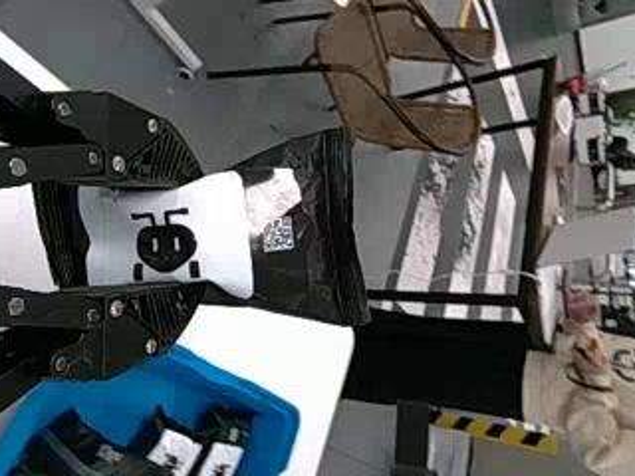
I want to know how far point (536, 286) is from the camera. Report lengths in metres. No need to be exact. About 1.2 meters
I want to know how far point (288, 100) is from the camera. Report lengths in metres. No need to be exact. About 1.8 meters
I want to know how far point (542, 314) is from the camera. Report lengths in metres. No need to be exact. About 1.2 meters
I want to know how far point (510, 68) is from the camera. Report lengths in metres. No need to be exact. About 1.9 meters
